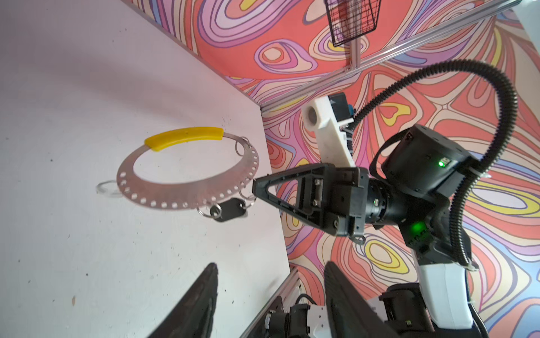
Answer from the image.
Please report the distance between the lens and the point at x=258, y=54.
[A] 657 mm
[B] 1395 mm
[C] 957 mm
A
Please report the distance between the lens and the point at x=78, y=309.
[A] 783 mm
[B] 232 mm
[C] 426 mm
B
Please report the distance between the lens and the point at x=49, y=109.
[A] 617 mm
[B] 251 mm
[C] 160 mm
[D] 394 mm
B
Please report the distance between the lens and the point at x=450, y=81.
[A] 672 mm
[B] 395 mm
A
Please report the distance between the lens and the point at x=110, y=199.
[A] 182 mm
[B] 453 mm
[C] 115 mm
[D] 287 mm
D
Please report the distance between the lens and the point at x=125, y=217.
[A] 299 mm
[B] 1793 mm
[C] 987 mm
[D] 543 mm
A
